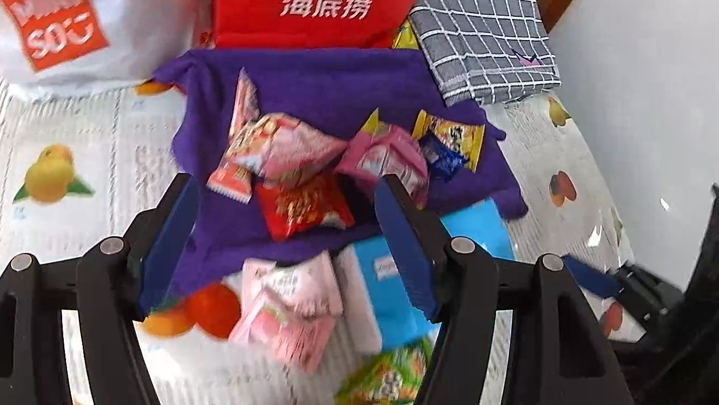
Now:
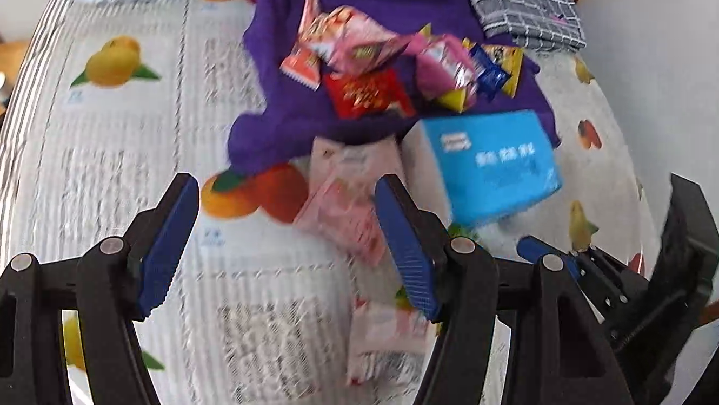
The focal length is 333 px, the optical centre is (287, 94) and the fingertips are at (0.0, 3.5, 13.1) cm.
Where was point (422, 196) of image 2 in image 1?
[352, 321]
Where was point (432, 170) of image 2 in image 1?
[362, 297]
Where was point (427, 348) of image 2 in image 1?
out of view
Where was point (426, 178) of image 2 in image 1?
[358, 301]
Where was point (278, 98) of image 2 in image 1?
[207, 218]
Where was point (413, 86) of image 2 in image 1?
[356, 186]
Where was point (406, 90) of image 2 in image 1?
[345, 196]
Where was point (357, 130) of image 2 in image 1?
[287, 252]
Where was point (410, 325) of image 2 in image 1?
out of view
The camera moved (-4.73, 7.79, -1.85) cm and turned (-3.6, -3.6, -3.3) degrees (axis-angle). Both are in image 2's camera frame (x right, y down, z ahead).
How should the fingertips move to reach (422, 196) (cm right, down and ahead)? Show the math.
Match in image 1: (352, 321)
Lens distortion: too large to triangulate
Depth by eye ≈ 23.3 cm
Right of the camera ≈ 10.4 cm
Down from the camera ≈ 7.8 cm
From the fingertips = (right, down, depth) - fingertips = (10.4, 7.8, 23.3) - (0.0, 3.5, 13.1) = (10.4, 4.3, 10.2) cm
Is that point where the fingertips would close? no
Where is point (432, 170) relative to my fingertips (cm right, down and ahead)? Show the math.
Match in image 1: (362, 297)
Lens distortion: too large to triangulate
Depth by eye ≈ 22.3 cm
Right of the camera ≈ 10.6 cm
Down from the camera ≈ 5.6 cm
From the fingertips = (right, down, depth) - fingertips = (10.6, 5.6, 22.3) - (0.0, 3.5, 13.1) = (10.6, 2.1, 9.2) cm
Is that point where the fingertips would close? no
